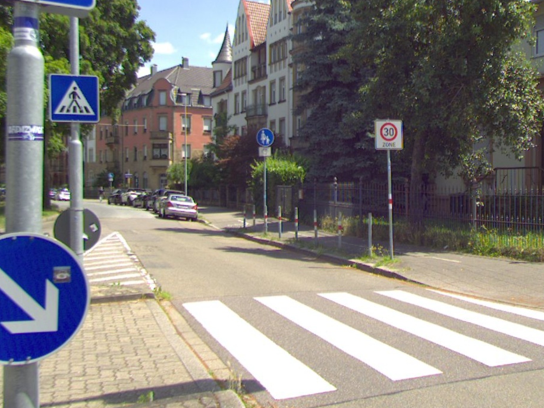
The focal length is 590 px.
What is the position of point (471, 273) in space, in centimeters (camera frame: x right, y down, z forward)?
(361, 121, 1041)

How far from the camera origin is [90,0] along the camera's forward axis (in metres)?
2.95

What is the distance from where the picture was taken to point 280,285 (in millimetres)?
9364

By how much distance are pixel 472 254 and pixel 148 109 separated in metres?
68.2

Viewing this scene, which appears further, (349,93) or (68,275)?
(349,93)

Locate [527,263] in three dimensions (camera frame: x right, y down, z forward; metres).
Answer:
(4.99, 1.11, 11.16)

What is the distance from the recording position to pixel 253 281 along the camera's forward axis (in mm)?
9724

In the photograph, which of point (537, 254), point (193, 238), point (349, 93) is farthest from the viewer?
point (349, 93)

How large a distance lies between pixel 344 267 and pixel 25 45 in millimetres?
19568

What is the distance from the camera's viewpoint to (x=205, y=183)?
5242 cm

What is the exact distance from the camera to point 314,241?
52.3 feet

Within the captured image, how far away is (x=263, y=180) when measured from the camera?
1203 inches

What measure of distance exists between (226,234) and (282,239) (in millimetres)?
4838

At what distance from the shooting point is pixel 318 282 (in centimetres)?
983

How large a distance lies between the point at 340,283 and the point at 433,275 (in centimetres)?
194

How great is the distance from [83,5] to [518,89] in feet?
42.9

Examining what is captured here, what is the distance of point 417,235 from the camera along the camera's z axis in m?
15.0

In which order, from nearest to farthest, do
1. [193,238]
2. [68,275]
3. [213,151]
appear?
[68,275] → [193,238] → [213,151]

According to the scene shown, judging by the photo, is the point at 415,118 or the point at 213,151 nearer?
the point at 415,118

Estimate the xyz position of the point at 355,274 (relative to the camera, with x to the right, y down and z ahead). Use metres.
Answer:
(1.57, 1.26, 10.95)

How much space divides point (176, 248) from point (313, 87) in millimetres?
9975

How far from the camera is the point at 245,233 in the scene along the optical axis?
2086 cm

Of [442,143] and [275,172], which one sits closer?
[442,143]
